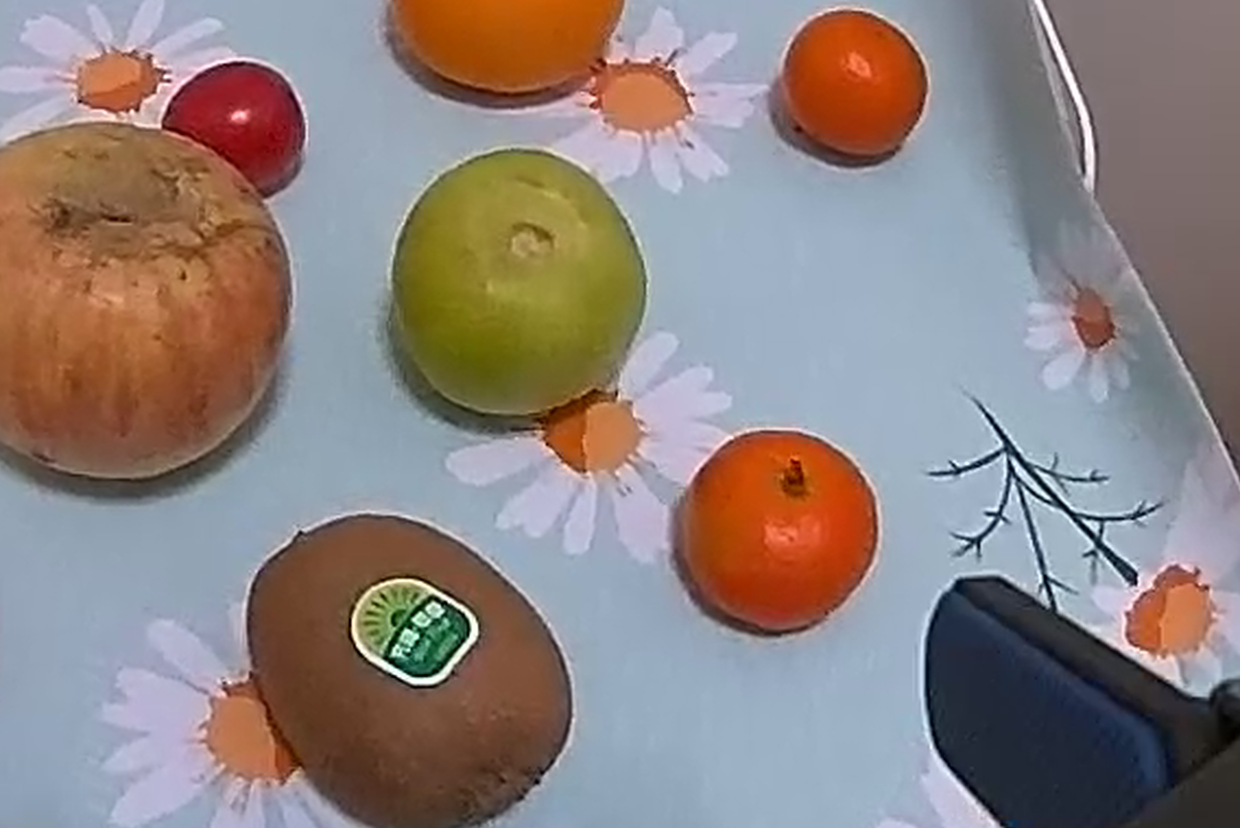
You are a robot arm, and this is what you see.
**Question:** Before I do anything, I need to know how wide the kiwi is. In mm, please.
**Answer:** 62 mm

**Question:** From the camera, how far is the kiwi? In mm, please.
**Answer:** 268 mm

